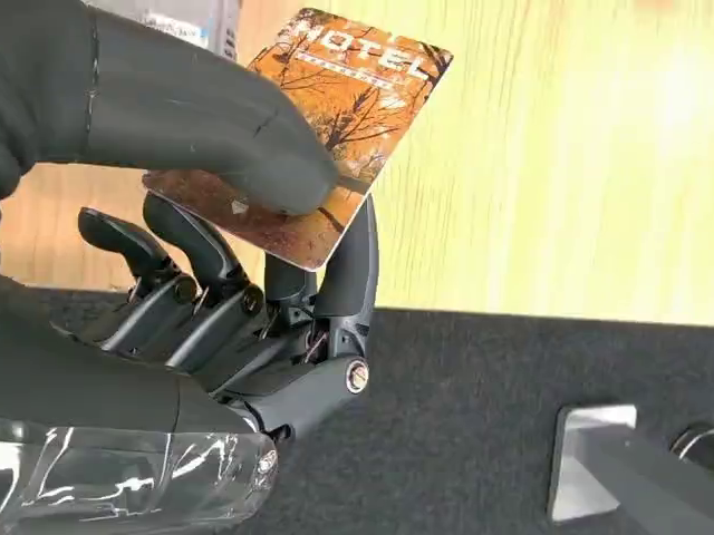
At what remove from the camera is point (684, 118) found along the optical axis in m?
0.347

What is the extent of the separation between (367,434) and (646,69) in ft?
3.076

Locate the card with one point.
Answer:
(326,123)

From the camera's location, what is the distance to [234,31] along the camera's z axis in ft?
0.691

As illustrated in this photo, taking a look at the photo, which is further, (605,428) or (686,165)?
(605,428)

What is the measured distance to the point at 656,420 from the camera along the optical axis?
1.627 meters

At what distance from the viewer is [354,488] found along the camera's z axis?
1091 mm

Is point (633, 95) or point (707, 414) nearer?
point (633, 95)

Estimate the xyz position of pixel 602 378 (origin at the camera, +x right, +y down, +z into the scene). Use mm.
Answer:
(730, 332, 1478)

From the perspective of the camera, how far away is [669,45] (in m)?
0.332

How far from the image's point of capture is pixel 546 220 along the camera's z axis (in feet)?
0.998

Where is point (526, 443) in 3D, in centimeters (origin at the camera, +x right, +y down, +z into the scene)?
(46.0, 48.2, 134.5)

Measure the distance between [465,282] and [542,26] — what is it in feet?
0.511

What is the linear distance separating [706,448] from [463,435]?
1.018 m

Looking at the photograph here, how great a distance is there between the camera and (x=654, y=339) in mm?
1584

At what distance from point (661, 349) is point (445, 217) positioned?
164.7cm

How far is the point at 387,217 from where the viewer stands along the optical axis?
258 millimetres

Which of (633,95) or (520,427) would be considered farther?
(520,427)
